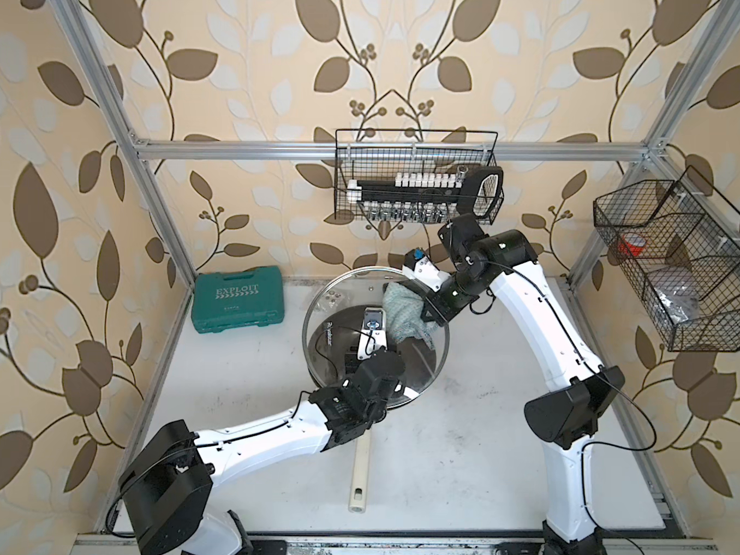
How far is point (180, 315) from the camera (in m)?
1.203
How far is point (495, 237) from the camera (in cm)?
59.5
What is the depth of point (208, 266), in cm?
122.3
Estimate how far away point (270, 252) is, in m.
1.191
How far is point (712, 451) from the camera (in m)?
0.788
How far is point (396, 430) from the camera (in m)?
0.923
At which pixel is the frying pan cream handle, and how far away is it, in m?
(362, 450), 0.789 m
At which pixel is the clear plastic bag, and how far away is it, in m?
(681, 302), 0.737 m
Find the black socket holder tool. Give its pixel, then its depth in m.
(472, 192), 0.851 m
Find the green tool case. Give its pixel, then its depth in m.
(254, 294), 1.125 m
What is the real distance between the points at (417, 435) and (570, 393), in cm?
46.0
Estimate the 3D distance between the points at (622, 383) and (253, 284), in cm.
91.9
